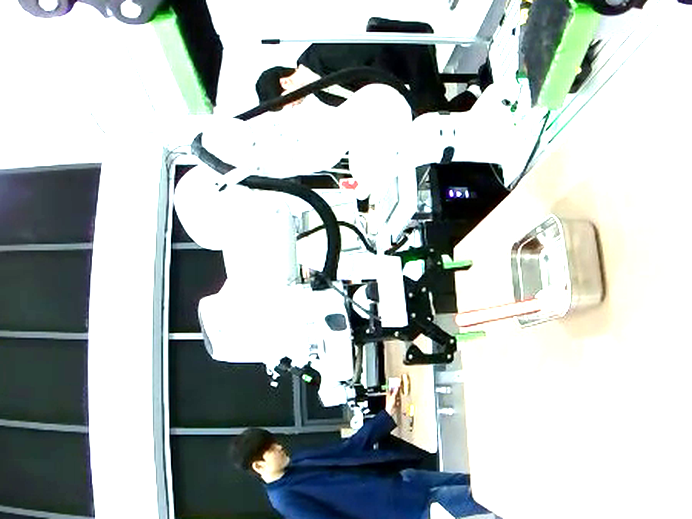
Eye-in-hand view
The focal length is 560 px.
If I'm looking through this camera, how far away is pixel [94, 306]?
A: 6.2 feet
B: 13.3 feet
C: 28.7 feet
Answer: B
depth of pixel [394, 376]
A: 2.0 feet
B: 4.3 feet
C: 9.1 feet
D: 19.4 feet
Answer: C
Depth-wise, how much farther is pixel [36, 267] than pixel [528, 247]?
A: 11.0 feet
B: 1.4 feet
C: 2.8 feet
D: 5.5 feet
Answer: A
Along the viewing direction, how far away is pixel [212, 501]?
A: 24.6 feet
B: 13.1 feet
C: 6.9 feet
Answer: B
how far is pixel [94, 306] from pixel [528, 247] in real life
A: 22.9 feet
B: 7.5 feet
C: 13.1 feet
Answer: C
